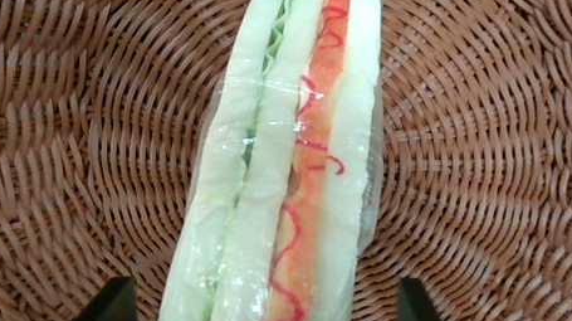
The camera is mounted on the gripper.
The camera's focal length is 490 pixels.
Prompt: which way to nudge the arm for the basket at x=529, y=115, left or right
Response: right

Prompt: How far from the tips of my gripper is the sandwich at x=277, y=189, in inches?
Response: about 1.8 inches

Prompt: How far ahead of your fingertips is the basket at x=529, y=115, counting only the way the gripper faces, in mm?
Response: about 60 millimetres

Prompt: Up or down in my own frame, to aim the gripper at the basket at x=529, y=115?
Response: up

